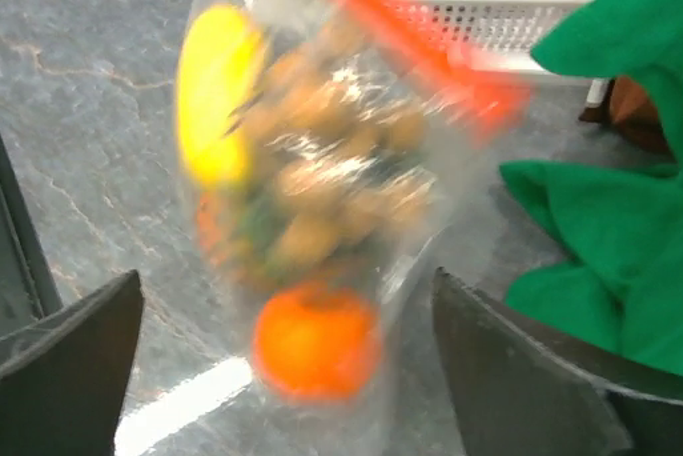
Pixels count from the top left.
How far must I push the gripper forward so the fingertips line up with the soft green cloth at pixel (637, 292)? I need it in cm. 9.1
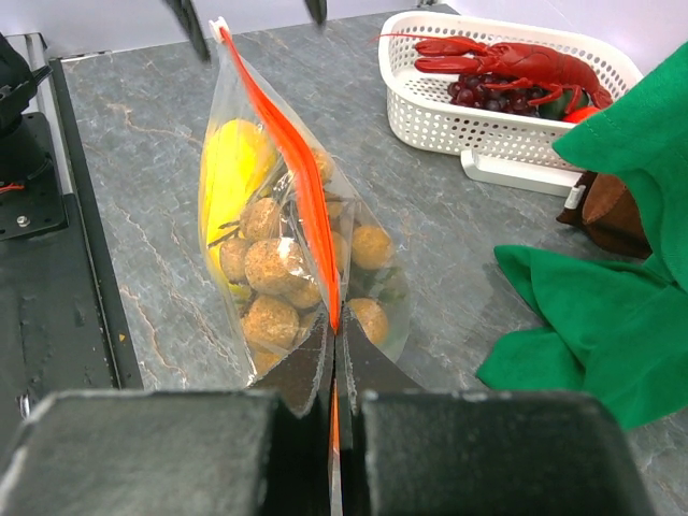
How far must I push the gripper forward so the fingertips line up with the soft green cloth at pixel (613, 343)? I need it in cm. 7.6
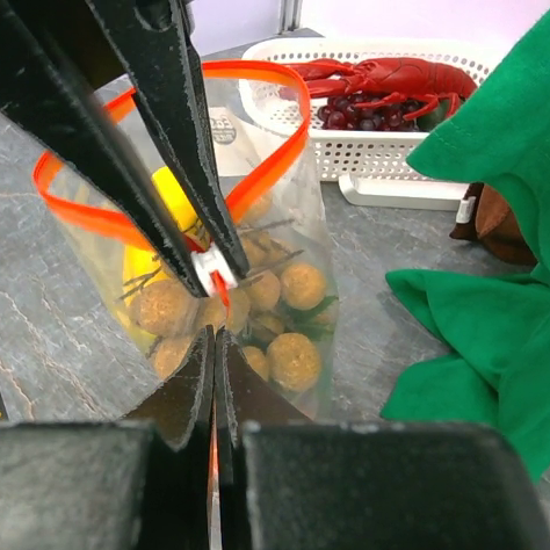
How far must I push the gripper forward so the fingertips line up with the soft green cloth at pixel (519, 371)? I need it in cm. 7.4
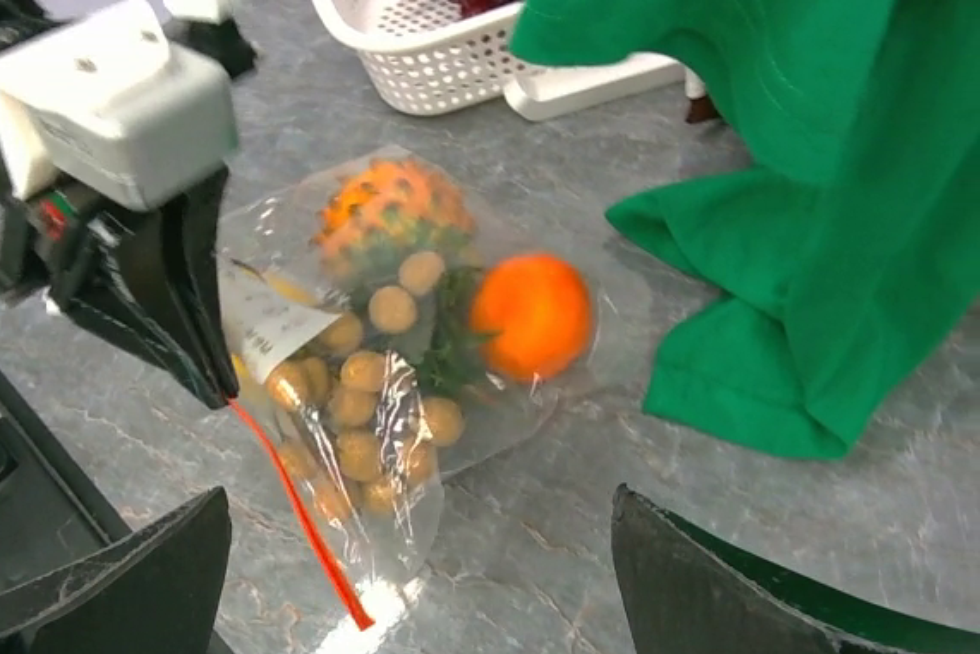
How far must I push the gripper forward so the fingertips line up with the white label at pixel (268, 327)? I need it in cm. 15.6
